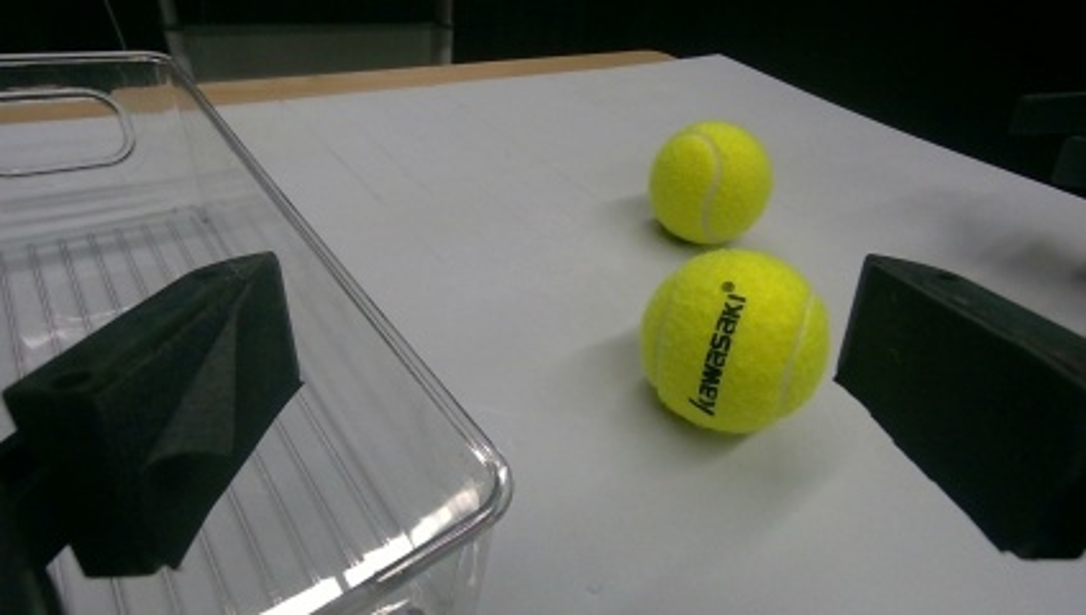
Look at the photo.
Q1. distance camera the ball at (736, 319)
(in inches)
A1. It's about 7.0 in away.

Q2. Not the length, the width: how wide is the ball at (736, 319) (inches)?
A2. About 2.4 in, judging by the image.

